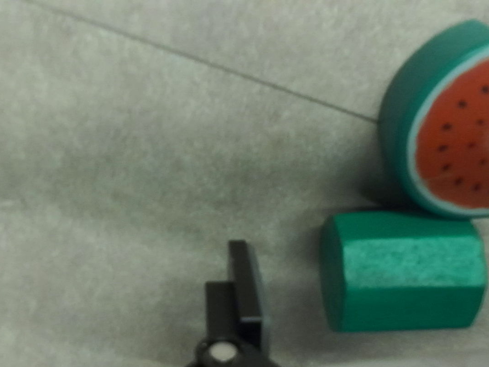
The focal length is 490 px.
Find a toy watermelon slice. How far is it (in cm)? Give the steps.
Location: (439, 110)
Edge pixels: (432, 212), (445, 30)
Size in pixels = sqrt((445 - 432)^2 + (212 - 30)^2) = 182 px
Real size: about 4.9 cm
Distance from the camera = focal length * real size / size in pixels = 490 * 4.9 / 182 = 13.2 cm
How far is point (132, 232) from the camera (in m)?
0.173
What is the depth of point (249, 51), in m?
0.135
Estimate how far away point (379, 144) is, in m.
0.151
